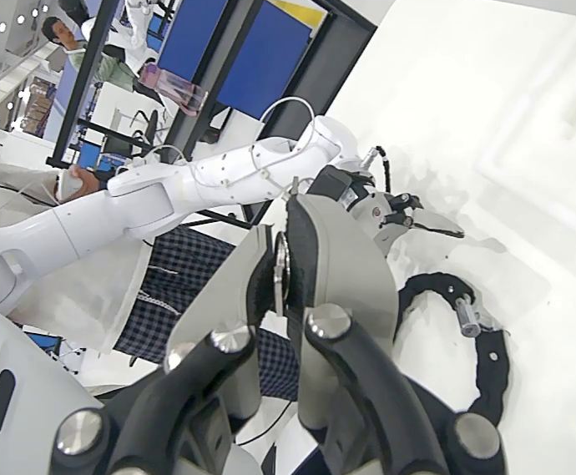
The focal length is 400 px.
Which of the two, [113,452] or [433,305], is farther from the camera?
[433,305]

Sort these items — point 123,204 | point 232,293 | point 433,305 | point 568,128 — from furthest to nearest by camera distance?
point 123,204 → point 433,305 → point 568,128 → point 232,293

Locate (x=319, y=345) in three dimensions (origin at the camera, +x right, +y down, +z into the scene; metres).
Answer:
(0.005, 0.021, 0.080)

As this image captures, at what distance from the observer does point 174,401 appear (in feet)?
0.233

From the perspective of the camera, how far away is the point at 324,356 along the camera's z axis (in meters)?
0.080

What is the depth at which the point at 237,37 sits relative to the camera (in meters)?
1.013

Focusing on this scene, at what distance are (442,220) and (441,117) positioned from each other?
20.6 cm

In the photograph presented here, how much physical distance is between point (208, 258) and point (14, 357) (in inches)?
27.72

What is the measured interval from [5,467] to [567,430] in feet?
1.654

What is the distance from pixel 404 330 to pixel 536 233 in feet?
0.666

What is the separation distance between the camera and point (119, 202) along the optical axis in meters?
0.645

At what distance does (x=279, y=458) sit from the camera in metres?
1.015

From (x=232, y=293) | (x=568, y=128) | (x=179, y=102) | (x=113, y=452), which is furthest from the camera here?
(x=179, y=102)

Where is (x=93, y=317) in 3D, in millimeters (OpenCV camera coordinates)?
(-454, 181, 921)

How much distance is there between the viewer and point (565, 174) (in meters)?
0.366

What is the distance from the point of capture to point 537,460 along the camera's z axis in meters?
0.355

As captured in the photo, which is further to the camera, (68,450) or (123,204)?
(123,204)

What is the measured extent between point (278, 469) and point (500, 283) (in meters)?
0.820

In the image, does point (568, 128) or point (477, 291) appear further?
point (477, 291)

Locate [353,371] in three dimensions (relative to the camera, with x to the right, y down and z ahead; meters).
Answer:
(0.011, 0.024, 0.074)

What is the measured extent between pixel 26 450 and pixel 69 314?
56.6 cm

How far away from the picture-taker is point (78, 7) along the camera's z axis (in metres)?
2.116

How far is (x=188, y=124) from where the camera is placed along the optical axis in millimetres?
1218
